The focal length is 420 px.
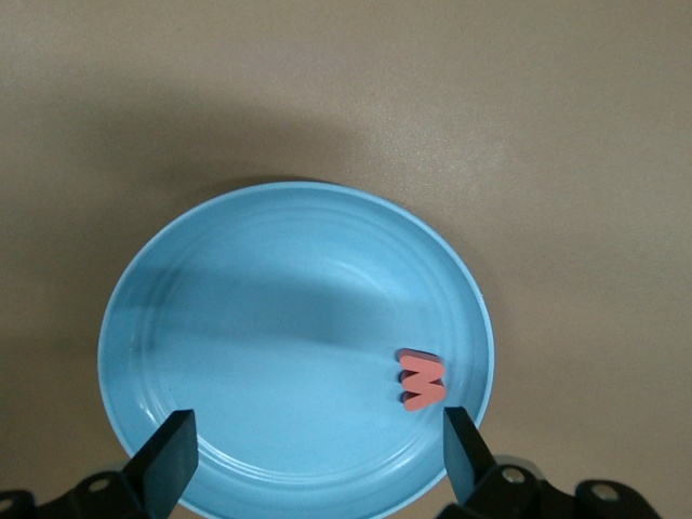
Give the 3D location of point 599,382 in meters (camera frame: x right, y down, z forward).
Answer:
(0.154, 0.074, 0.253)

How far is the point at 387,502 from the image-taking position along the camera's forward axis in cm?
23.6

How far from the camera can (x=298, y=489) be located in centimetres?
24.6

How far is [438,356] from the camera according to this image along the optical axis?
0.233m

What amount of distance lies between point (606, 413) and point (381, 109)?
230 millimetres

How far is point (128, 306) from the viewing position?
200 mm

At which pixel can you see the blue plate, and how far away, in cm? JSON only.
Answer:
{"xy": [217, 325], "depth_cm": 22.3}

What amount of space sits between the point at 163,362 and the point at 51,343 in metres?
0.062

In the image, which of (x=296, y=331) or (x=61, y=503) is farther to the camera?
(x=296, y=331)

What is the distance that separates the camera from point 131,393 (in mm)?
215

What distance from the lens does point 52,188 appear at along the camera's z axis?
0.667 ft

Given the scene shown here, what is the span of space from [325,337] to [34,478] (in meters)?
0.192

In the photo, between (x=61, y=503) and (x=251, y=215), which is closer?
(x=61, y=503)

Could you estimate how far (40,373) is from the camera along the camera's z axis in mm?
227

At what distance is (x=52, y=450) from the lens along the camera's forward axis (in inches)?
9.41

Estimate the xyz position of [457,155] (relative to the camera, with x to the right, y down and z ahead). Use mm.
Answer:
(56, -54, 214)

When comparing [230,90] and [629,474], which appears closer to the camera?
[230,90]

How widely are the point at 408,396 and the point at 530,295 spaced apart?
89mm
